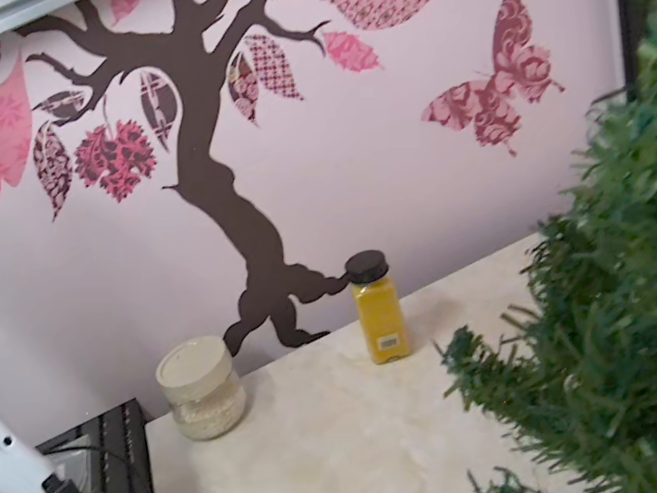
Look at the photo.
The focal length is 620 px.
Estimate depth: the spice bottle located at [366, 270]. Answer in a sentence.
It's about 62.8 centimetres away.
Would you mind estimating how wide the white jar is? Tell me briefly.
Around 7.4 centimetres, I'd say.
Give me the depth of the white jar. Tell me briefly.
Maybe 63.1 centimetres.
